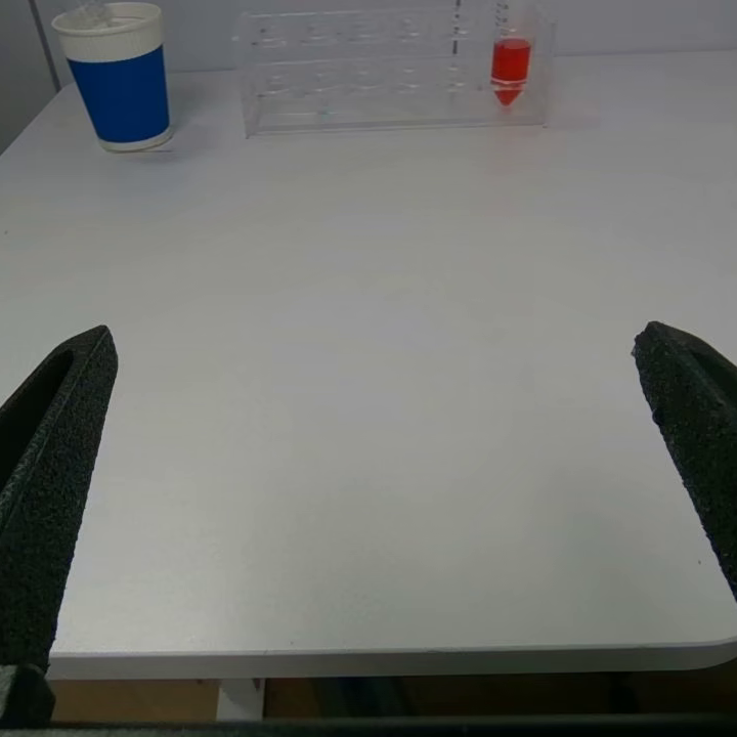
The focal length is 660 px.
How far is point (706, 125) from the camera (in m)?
0.509
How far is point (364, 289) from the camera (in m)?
0.365
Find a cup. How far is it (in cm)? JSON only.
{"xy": [113, 34], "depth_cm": 46.1}
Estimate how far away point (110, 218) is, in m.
0.441
